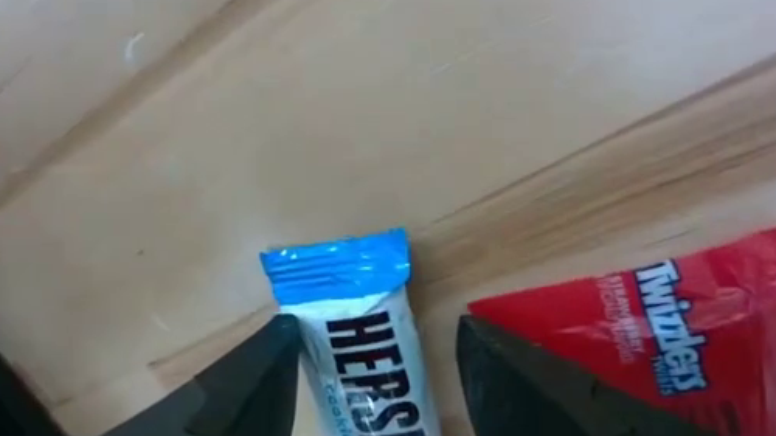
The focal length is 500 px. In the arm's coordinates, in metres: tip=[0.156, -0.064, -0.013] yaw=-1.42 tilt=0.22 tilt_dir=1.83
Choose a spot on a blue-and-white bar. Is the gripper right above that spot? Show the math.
Blue-and-white bar: pixel (368, 391)
Where the gripper would land: (381, 336)
Error right in the picture ≈ -0.001 m
Error up in the picture ≈ -0.005 m
Picture right, in the arm's axes = (cos(yaw), sin(yaw)) = (cos(-1.42), sin(-1.42)) = (0.150, -0.989)
Picture up, in the arm's axes = (-sin(yaw), cos(yaw)) = (0.989, 0.150)
Move = error right · picture right + error up · picture up = -0.001 · (0.150, -0.989) + (-0.005) · (0.989, 0.150) = (-0.005, 0.000) m
Goal = tip + move = (0.156, -0.064) + (-0.005, 0.000) = (0.151, -0.064) m
Length of the move = √((-0.005)² + 0.000²) = 0.005 m
Lined up (within 0.02 m)? 0.005 < 0.02, so yes
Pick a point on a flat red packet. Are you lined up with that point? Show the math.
Flat red packet: pixel (703, 345)
Where the gripper would land: (381, 336)
Error right in the picture ≈ 0.060 m
Error up in the picture ≈ 0.007 m
Picture right, in the arm's axes = (cos(yaw), sin(yaw)) = (cos(-1.42), sin(-1.42)) = (0.150, -0.989)
Picture up, in the arm's axes = (-sin(yaw), cos(yaw)) = (0.989, 0.150)
Move = error right · picture right + error up · picture up = 0.060 · (0.150, -0.989) + 0.007 · (0.989, 0.150) = (0.016, -0.058) m
Goal = tip + move = (0.156, -0.064) + (0.016, -0.058) = (0.172, -0.122) m
Length of the move = √(0.016² + (-0.058)²) = 0.060 m
Lined up (within 0.02 m)? 0.060 ≥ 0.02, so no
